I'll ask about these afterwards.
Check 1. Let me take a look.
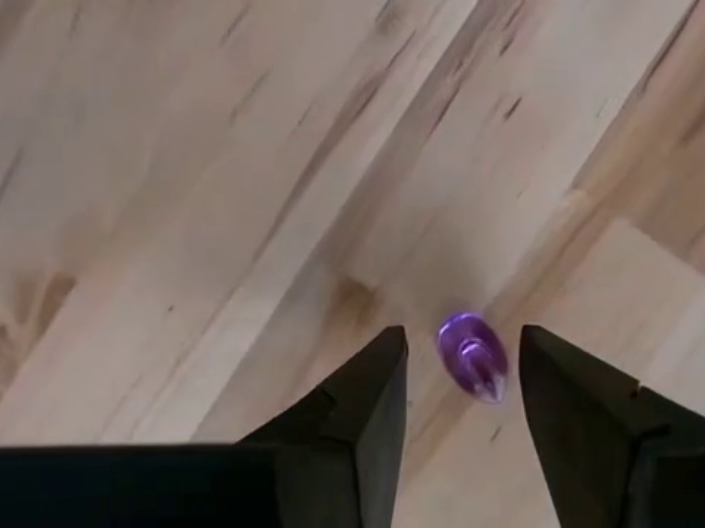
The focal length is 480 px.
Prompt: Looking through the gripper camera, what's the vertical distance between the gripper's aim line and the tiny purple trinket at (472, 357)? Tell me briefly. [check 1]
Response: You need 0.8 cm down.

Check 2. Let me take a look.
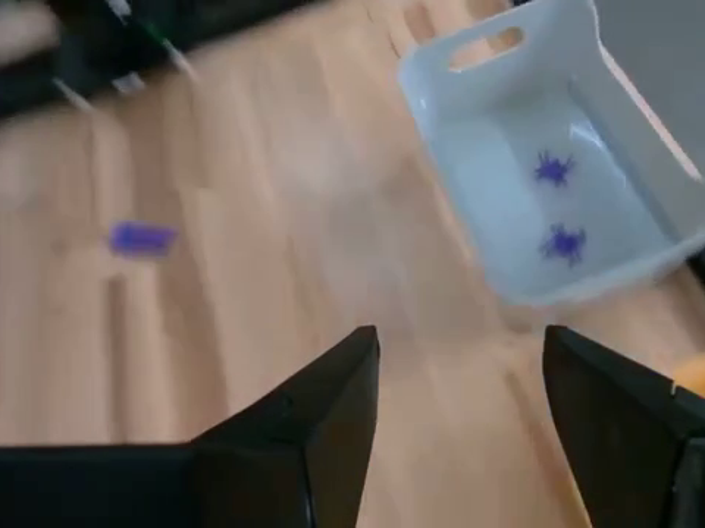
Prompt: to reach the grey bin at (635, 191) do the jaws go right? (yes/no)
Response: yes

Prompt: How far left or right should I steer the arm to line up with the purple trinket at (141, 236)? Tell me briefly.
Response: 24.2 cm left, roughly.

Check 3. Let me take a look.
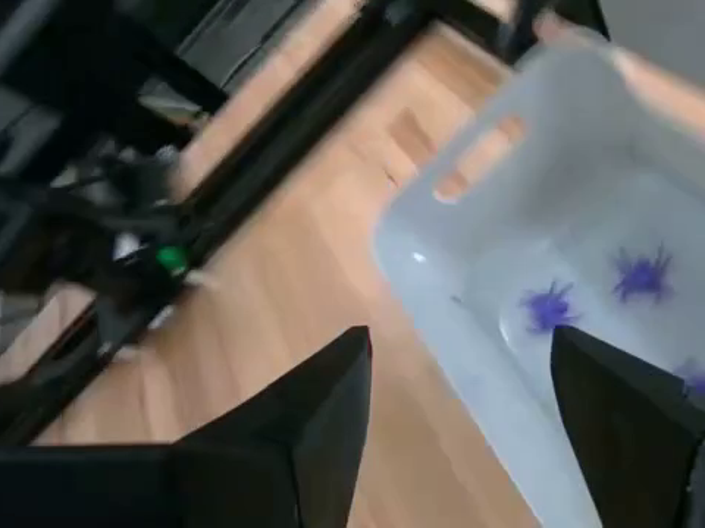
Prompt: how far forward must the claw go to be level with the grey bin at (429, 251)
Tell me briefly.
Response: 13.4 cm in the pointing direction.

